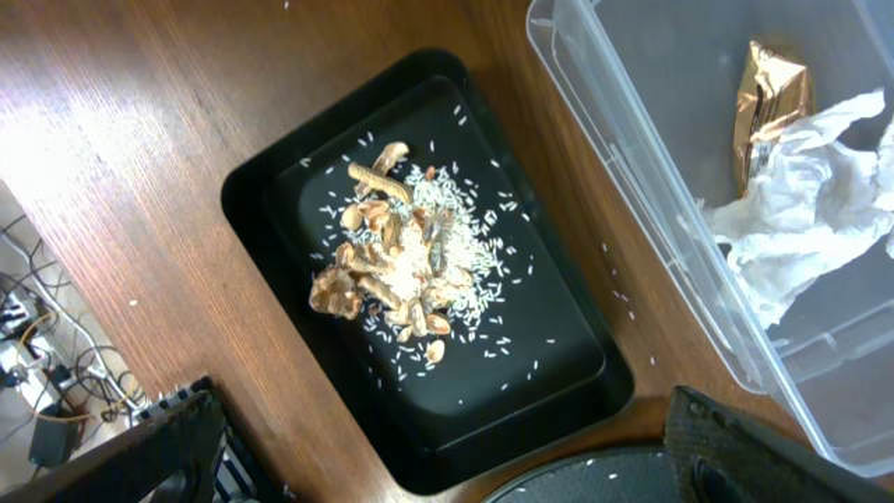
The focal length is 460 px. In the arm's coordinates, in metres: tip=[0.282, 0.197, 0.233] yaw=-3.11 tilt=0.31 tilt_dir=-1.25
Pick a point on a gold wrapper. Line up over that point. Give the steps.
Gold wrapper: at (774, 99)
Where the gripper would land: (476, 246)
Error right in the image ≈ 0.178 m
Error up in the image ≈ 0.098 m
Image right, in the arm's axes = (cos(yaw), sin(yaw)) = (cos(-3.11), sin(-3.11)) = (-1.000, -0.032)
Image up, in the arm's axes = (-sin(yaw), cos(yaw)) = (0.032, -1.000)
Move = error right · image right + error up · image up = 0.178 · (-1.000, -0.032) + 0.098 · (0.032, -1.000) = (-0.175, -0.104) m
Target = tip + move = (0.282, 0.197) + (-0.175, -0.104) = (0.107, 0.093) m
Distance to move = √((-0.175)² + (-0.104)²) = 0.204 m
Lined up before the move (within 0.02 m)? 0.204 ≥ 0.02, so no
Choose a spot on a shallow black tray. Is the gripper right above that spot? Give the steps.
Shallow black tray: at (449, 424)
Where the gripper would land: (476, 246)
Error right in the image ≈ -0.019 m
Error up in the image ≈ -0.145 m
Image right, in the arm's axes = (cos(yaw), sin(yaw)) = (cos(-3.11), sin(-3.11)) = (-1.000, -0.032)
Image up, in the arm's axes = (-sin(yaw), cos(yaw)) = (0.032, -1.000)
Move = error right · image right + error up · image up = -0.019 · (-1.000, -0.032) + (-0.145) · (0.032, -1.000) = (0.014, 0.146) m
Target = tip + move = (0.282, 0.197) + (0.014, 0.146) = (0.296, 0.343) m
Distance to move = √(0.014² + 0.146²) = 0.147 m
Lined up (within 0.02 m)? 0.147 ≥ 0.02, so no
